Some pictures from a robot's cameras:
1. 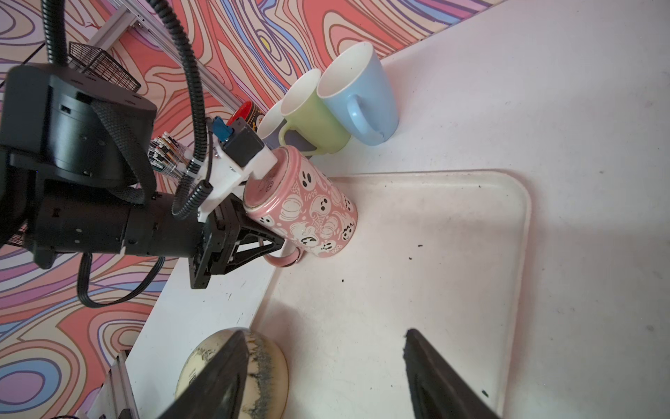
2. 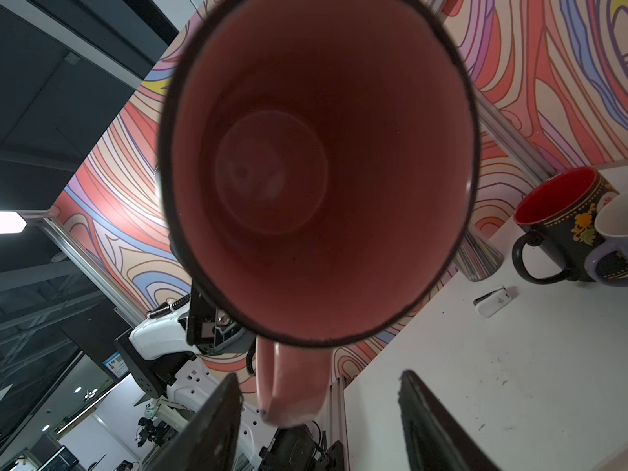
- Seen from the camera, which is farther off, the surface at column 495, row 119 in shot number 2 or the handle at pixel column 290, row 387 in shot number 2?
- Seen from the camera, of the surface at column 495, row 119 in shot number 2 and the handle at pixel column 290, row 387 in shot number 2 the further one is the surface at column 495, row 119 in shot number 2.
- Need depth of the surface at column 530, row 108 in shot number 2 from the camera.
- The image puts the surface at column 530, row 108 in shot number 2 at a depth of 58.4 centimeters.
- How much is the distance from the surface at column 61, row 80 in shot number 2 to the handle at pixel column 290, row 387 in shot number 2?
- As the crow flies, the surface at column 61, row 80 in shot number 2 to the handle at pixel column 290, row 387 in shot number 2 is 362.1 centimeters.
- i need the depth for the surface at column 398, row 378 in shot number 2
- The camera is separated from the surface at column 398, row 378 in shot number 2 by 54.2 centimeters.
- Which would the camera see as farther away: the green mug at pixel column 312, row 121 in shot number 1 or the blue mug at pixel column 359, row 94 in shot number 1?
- Comparing how far the green mug at pixel column 312, row 121 in shot number 1 and the blue mug at pixel column 359, row 94 in shot number 1 are from the camera, the farther is the green mug.
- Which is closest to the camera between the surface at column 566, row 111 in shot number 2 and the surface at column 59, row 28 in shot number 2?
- Of the two, the surface at column 566, row 111 in shot number 2 and the surface at column 59, row 28 in shot number 2, the one nearest the camera is the surface at column 566, row 111 in shot number 2.
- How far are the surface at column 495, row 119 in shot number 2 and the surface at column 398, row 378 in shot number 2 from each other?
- The real-world distance between the surface at column 495, row 119 in shot number 2 and the surface at column 398, row 378 in shot number 2 is approximately 63.2 centimeters.
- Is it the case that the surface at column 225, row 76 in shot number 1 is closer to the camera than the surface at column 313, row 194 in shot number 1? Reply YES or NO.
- NO
